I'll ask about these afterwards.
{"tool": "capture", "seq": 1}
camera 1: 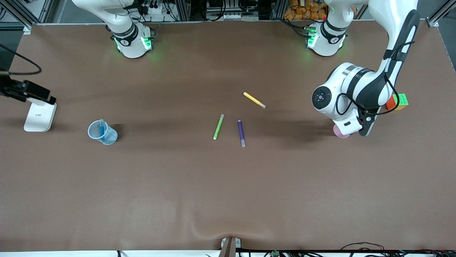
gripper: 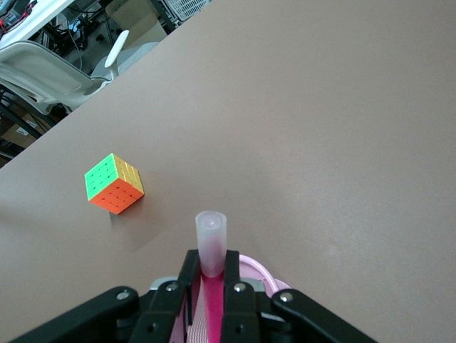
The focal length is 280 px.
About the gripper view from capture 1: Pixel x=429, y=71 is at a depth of 33 centimeters.
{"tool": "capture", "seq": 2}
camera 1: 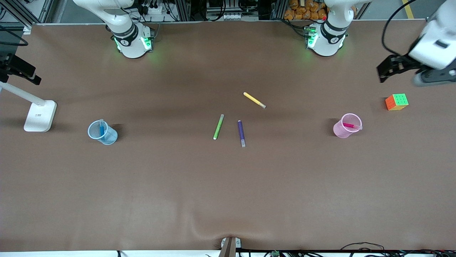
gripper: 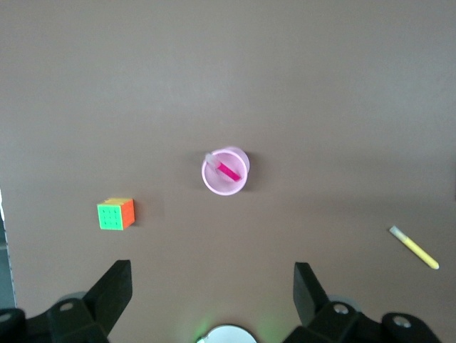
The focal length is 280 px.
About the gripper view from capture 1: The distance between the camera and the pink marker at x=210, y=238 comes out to 14 centimeters.
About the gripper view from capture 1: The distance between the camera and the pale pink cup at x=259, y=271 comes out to 21 centimeters.
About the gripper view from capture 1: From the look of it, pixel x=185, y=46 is 60 centimeters from the camera.
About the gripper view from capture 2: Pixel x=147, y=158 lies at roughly 66 centimeters from the camera.
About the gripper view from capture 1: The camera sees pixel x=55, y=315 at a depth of 41 centimeters.
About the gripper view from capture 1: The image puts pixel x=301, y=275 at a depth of 29 centimeters.
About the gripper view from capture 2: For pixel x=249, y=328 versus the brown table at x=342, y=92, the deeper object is pixel x=249, y=328.
